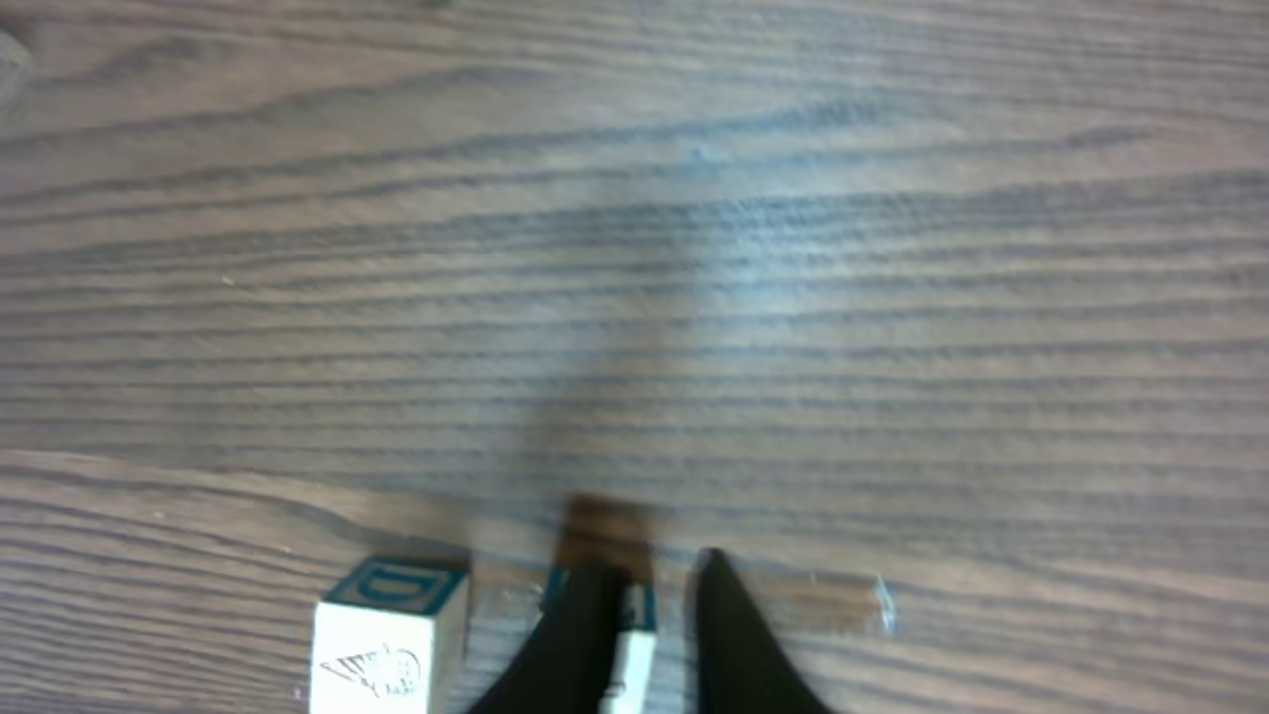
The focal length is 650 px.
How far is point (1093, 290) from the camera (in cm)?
17.3
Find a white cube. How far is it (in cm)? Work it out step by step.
Location: (389, 621)
Opposite edges: (313, 634), (464, 643)
Apparent size = sqrt((464 - 313)^2 + (643 - 634)^2) = 151 px
True size: about 3.8 cm
Distance = focal length * true size / apparent size = 650 * 3.8 / 151 = 16.4 cm
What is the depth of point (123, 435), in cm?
18.2
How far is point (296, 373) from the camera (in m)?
0.18
